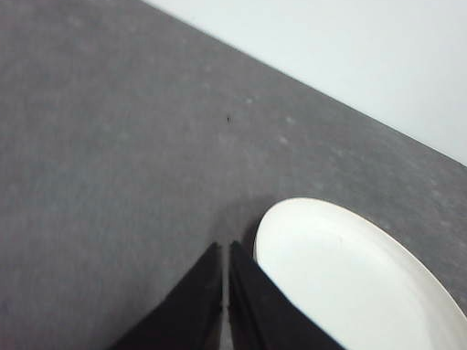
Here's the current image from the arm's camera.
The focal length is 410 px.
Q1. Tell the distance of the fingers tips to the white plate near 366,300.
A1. About 0.259m.

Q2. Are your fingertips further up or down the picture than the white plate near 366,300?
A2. Up.

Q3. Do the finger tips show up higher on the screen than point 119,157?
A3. No.

